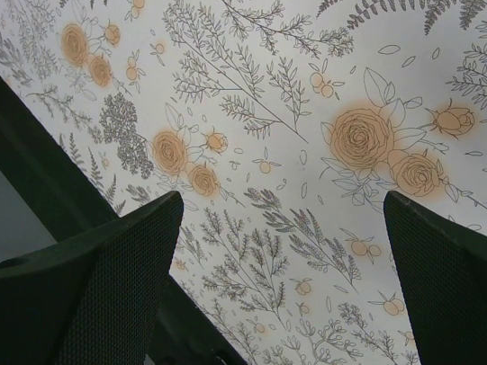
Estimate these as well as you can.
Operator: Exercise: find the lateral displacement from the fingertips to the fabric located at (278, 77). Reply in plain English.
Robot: 4 mm to the left, roughly.
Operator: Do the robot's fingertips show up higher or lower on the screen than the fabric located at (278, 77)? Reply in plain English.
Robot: The robot's fingertips are lower in the photo.
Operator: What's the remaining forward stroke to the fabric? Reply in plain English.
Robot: About 117 mm.
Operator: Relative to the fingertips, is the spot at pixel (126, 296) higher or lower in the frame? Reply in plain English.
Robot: The spot at pixel (126, 296) is lower in the frame.
